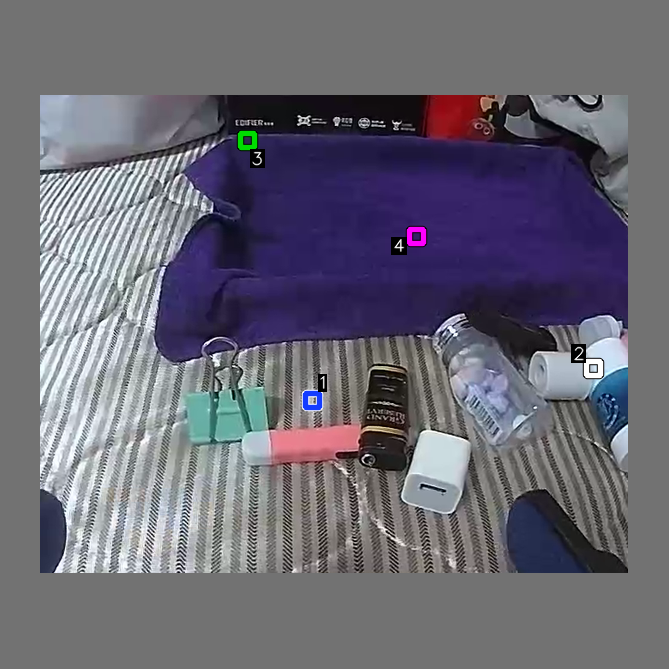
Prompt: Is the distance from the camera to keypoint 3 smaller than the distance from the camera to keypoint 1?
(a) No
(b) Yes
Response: (a)

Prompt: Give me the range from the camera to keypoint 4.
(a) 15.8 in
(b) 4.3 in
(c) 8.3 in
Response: (a)

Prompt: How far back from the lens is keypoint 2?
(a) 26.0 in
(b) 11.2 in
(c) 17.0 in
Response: (b)

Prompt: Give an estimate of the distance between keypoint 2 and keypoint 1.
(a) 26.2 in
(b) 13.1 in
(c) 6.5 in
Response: (c)

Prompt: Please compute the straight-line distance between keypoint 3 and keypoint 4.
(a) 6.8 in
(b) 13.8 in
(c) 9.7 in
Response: (a)

